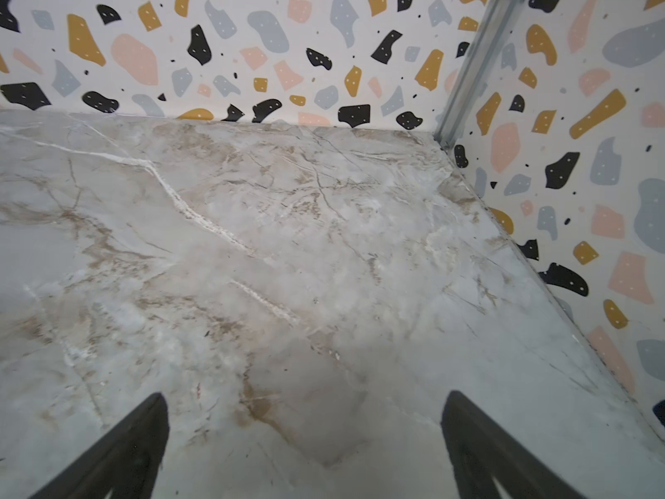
### Measure how far the point at (x=639, y=219) and the point at (x=129, y=473) are from each other. [cm] No need to be exact.
About 41cm

### In terms of distance to the camera, which is greater: the point at (x=517, y=31) or the point at (x=129, y=473)?
The point at (x=517, y=31)

### Figure out whether the point at (x=67, y=241) or the point at (x=639, y=219) is nearer the camera.
The point at (x=67, y=241)

### what depth is the point at (x=589, y=202) at
[cm] No need to be exact.
About 32cm

### Depth of the point at (x=319, y=266) from the viewer? [cm] No need to be exact.
About 27cm

### Give me the range from the camera to the point at (x=602, y=87). [cm] No need to be exact.
About 31cm

### How far does the point at (x=517, y=31) sit from the point at (x=589, y=202)? [cm] No need to be exact.
About 24cm

